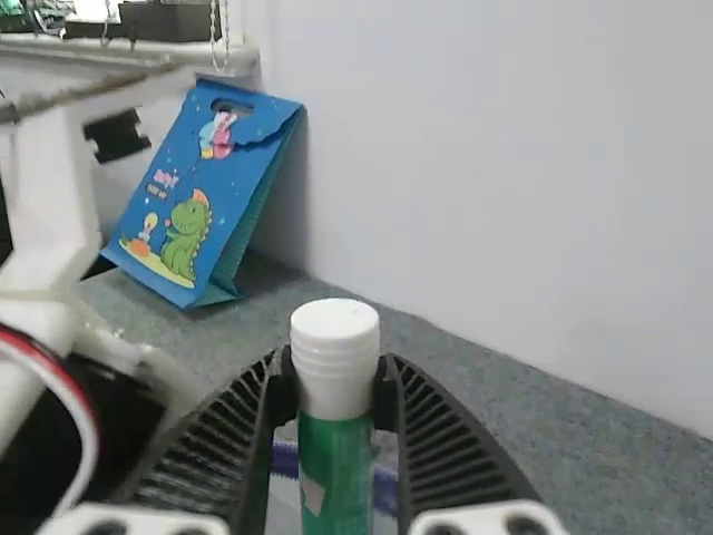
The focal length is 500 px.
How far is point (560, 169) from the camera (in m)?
0.427
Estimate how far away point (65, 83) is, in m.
0.840
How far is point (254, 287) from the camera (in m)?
0.632
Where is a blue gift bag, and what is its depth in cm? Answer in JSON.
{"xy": [179, 240], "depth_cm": 58.7}
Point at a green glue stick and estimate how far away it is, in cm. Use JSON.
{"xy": [332, 331], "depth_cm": 11.6}
